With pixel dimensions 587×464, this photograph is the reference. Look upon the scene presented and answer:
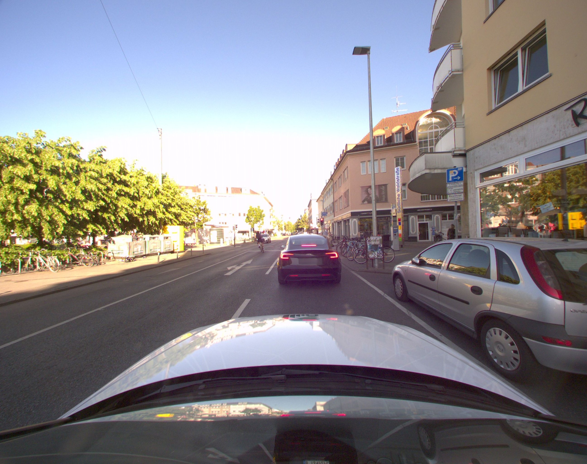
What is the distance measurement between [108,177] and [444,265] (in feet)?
59.3

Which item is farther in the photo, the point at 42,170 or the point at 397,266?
the point at 42,170

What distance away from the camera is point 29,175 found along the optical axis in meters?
9.61

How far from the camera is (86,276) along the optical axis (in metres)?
9.12

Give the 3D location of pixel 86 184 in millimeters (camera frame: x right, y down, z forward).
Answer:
(-11590, -2522, 12059)

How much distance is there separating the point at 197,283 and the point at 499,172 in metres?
11.5

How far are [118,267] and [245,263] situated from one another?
676cm

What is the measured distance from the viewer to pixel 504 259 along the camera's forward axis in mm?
2408

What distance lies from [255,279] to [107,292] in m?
4.29

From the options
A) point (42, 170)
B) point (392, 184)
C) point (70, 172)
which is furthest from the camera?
point (392, 184)

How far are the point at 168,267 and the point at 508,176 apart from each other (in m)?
14.7

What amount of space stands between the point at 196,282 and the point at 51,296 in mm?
3921

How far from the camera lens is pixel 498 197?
819 centimetres

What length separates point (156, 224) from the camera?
61.2ft

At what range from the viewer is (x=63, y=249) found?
1301 cm

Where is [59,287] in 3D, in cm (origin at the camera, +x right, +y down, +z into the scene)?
(-778, 185, 718)

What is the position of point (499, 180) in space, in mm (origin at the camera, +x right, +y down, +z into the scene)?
(6619, -1641, 7216)

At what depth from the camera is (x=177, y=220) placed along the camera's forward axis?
20981 millimetres

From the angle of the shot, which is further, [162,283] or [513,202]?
[513,202]

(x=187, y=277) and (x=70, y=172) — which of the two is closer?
(x=187, y=277)

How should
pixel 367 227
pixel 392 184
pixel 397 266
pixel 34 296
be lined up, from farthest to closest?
pixel 367 227
pixel 392 184
pixel 34 296
pixel 397 266

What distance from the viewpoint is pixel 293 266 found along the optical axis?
5847 millimetres

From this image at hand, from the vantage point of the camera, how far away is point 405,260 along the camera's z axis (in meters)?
4.75
